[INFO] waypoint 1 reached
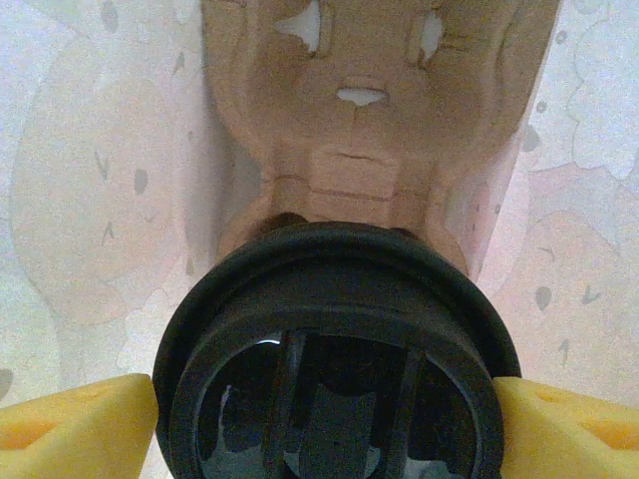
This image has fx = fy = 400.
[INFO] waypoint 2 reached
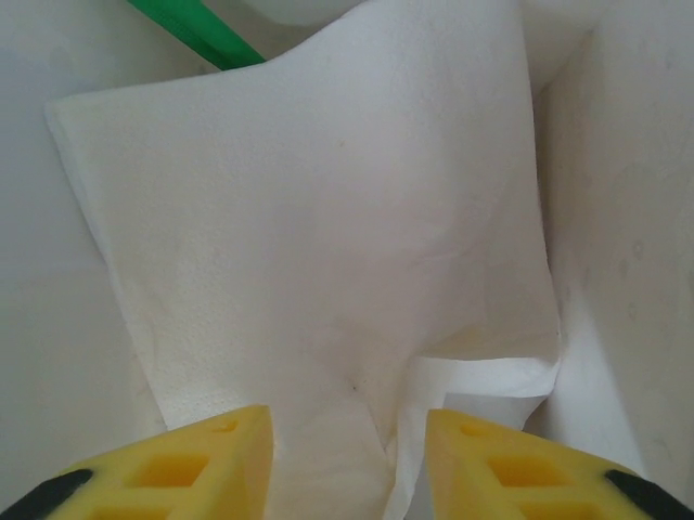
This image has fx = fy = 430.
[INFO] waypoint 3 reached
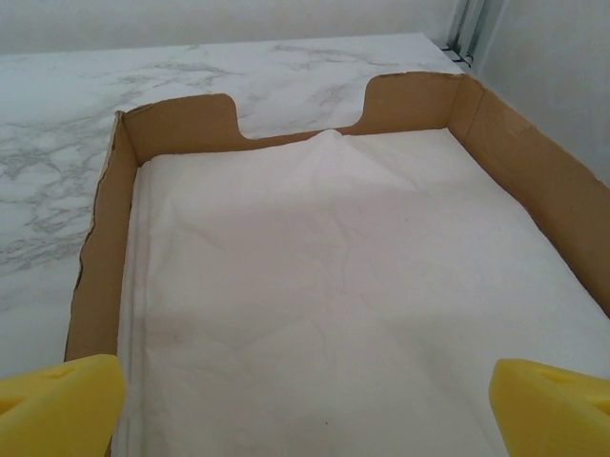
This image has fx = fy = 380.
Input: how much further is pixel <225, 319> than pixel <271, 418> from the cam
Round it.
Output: Around 1 in
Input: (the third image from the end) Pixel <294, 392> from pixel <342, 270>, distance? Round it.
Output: Around 1 in
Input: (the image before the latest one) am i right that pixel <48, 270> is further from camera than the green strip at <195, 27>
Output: No
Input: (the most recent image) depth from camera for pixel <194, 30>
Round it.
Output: Around 15 in
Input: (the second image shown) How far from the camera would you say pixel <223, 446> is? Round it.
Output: Around 3 in
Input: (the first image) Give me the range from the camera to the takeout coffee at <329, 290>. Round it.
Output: Around 3 in
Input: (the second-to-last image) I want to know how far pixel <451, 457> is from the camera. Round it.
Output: Around 3 in
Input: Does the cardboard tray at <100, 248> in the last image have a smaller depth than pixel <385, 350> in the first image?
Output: No
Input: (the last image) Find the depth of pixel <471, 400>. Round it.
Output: Around 5 in
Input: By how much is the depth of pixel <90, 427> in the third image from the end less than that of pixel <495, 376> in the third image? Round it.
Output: 1 in
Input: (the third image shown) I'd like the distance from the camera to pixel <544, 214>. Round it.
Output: Around 8 in
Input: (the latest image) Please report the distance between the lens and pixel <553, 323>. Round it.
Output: Around 6 in
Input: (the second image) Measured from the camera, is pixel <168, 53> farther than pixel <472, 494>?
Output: Yes
